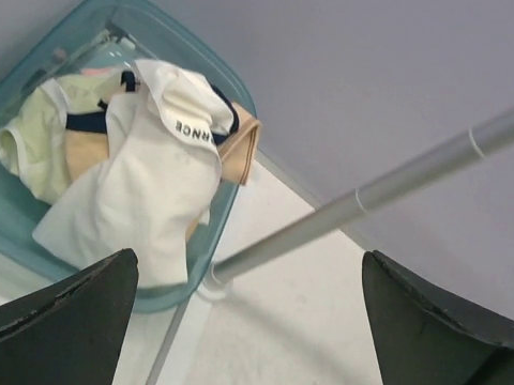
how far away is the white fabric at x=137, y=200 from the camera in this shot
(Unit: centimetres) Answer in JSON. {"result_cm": 36.9}
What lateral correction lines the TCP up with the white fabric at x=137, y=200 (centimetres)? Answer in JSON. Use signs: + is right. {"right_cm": -10.9}
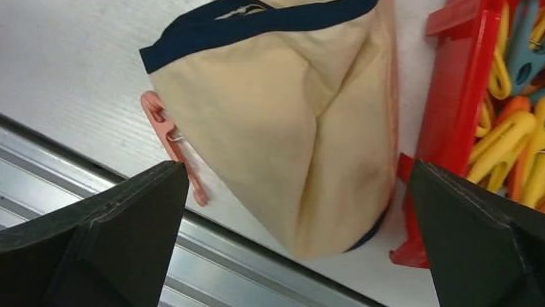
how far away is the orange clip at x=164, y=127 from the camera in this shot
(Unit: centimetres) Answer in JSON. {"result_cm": 23.9}
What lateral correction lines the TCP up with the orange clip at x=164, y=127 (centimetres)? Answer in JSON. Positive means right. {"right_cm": -7.9}
